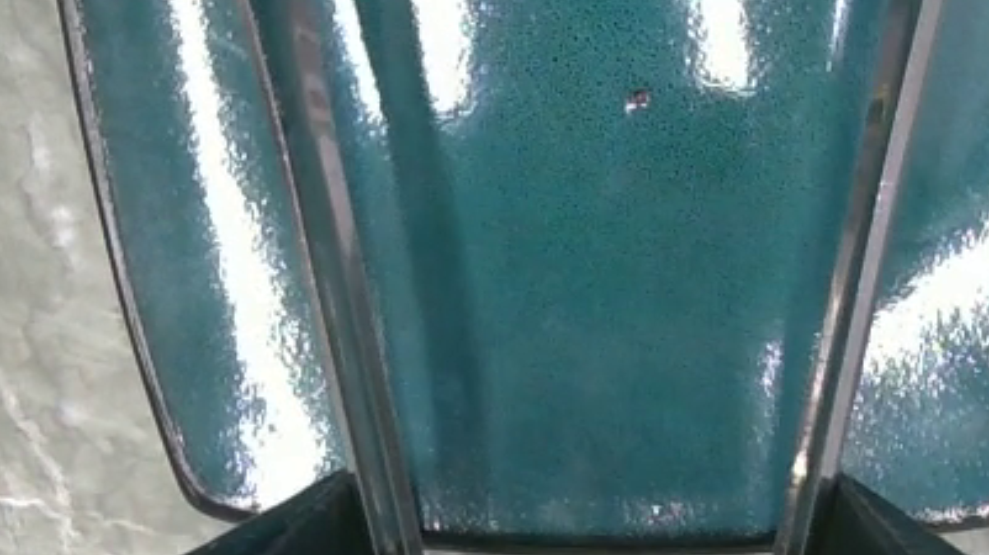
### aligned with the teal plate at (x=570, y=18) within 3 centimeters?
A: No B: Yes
A: No

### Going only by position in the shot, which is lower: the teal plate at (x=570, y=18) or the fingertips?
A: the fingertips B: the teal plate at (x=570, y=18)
A: the fingertips

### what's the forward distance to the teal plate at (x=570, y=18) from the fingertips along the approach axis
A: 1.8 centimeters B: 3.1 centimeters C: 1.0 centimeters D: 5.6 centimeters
D: 5.6 centimeters

